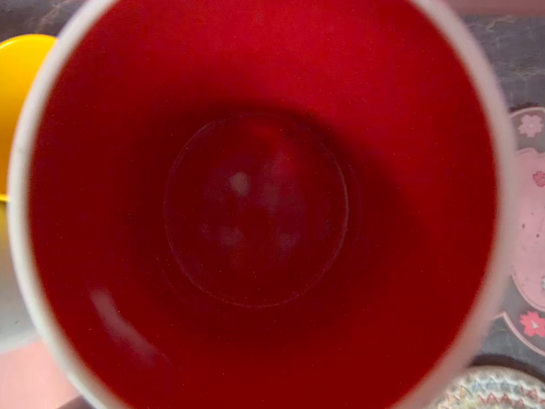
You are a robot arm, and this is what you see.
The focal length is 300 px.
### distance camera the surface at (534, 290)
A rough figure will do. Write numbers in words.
Twenty-one centimetres

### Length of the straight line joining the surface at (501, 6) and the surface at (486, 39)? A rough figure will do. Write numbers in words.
Three centimetres

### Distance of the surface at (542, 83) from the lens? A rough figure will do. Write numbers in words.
Twenty-four centimetres

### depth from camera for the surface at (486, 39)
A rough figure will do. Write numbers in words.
Twenty-four centimetres

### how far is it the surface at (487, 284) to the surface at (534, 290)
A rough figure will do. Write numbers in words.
Twenty-two centimetres

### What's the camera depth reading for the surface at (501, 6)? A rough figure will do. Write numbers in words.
Twenty-five centimetres

